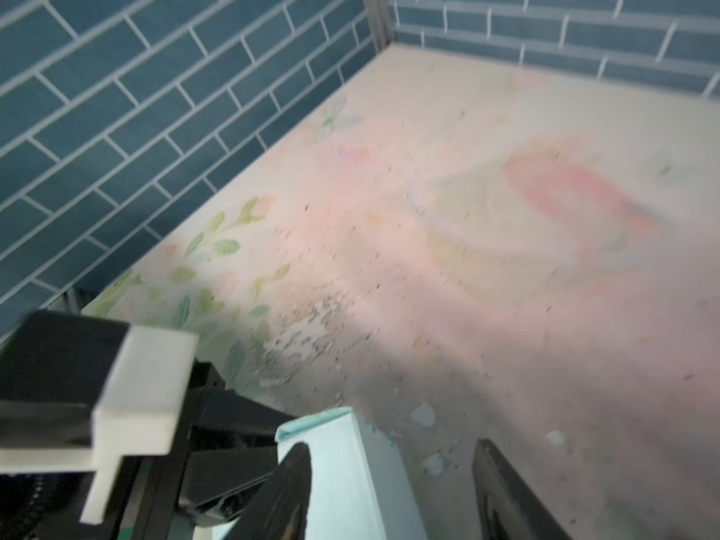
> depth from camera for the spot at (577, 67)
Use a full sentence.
The depth of the spot at (577, 67) is 43.7 centimetres.
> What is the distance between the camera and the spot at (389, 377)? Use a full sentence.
The distance between the camera and the spot at (389, 377) comes out to 28.1 centimetres.
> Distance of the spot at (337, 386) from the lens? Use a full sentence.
In camera coordinates, the spot at (337, 386) has a depth of 29.4 centimetres.
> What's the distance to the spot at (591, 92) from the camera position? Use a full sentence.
The depth at the spot at (591, 92) is 38.7 centimetres.
